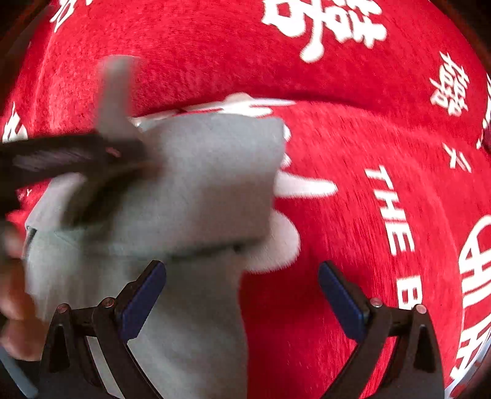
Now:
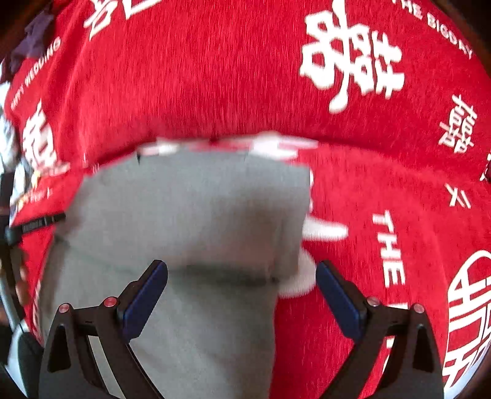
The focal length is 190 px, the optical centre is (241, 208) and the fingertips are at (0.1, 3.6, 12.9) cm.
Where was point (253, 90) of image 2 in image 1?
[213, 46]
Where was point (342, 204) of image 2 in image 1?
[327, 160]
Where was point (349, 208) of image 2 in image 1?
[337, 164]
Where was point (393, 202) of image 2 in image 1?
[388, 158]
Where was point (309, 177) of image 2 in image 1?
[282, 131]
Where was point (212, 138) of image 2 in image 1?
[178, 109]
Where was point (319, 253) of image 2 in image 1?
[301, 214]
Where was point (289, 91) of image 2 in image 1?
[253, 44]
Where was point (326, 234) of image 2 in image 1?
[308, 191]
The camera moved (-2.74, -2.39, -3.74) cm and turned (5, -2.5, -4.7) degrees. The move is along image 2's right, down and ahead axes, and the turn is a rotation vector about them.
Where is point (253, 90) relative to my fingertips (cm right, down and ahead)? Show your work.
In image 1: (213, 46)
Lens distortion: too large to triangulate
Depth ≈ 22.5 cm
Right of the camera ≈ 1.7 cm
Down from the camera ≈ -16.3 cm
Offset = (right, down, depth) − fingertips = (1.7, -16.3, 22.5) − (0.1, 3.6, 12.9) = (1.6, -19.9, 9.6) cm
Between the fingers? no
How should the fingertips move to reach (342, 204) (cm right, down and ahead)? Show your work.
In image 1: (327, 160)
Lens distortion: too large to triangulate
Depth ≈ 21.3 cm
Right of the camera ≈ 12.6 cm
Down from the camera ≈ -0.5 cm
Offset = (right, down, depth) − fingertips = (12.6, -0.5, 21.3) − (0.1, 3.6, 12.9) = (12.5, -4.1, 8.4) cm
Between the fingers? no
